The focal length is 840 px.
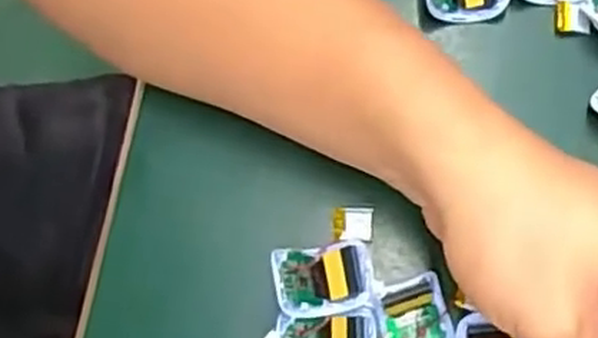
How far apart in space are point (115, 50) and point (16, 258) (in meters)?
0.199

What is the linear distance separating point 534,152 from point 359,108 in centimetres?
6.3

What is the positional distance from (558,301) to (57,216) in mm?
351

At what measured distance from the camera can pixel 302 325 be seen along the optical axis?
36.0 centimetres

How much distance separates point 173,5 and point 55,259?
0.810ft

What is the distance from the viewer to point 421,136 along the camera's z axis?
0.921 feet

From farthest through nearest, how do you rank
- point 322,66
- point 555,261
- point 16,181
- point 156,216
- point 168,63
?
point 16,181, point 156,216, point 168,63, point 322,66, point 555,261

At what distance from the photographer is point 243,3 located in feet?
1.024

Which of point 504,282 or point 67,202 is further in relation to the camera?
point 67,202

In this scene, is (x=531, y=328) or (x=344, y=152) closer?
(x=531, y=328)

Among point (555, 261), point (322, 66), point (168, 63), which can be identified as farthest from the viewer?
point (168, 63)

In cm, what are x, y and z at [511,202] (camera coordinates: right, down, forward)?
(7.0, 1.1, 27.0)

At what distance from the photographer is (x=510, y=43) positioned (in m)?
0.401

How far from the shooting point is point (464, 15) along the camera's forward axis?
38.9 cm

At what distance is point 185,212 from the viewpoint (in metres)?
0.406

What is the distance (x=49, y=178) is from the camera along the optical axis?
0.533 m

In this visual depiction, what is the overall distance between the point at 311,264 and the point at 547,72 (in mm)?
147

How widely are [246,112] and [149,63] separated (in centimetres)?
4.9

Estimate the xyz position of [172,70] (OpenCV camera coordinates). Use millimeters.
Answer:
(-52, -41, 361)

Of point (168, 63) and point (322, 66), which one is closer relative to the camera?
point (322, 66)

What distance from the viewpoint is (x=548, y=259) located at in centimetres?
26.5

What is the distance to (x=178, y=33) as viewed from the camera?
341 mm

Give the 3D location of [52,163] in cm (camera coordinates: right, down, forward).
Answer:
(-15.0, -0.3, 53.5)
